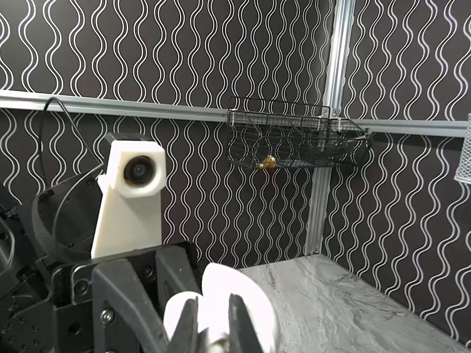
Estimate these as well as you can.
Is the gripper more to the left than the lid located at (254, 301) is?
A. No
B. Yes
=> B.
